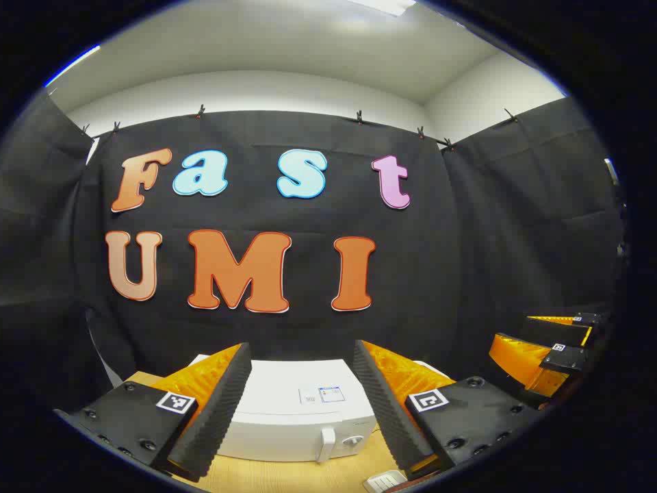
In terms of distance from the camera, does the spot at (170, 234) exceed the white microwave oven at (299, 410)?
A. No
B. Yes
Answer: B. Yes
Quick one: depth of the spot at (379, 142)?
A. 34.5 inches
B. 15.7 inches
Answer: A. 34.5 inches
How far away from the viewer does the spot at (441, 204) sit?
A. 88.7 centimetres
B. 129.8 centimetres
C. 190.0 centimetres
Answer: A. 88.7 centimetres
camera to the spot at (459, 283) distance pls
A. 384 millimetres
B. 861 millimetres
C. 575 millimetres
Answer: B. 861 millimetres
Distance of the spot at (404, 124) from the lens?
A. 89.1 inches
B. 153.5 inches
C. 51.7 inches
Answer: C. 51.7 inches
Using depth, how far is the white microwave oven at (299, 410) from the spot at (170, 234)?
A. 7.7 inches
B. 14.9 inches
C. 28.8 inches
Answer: C. 28.8 inches
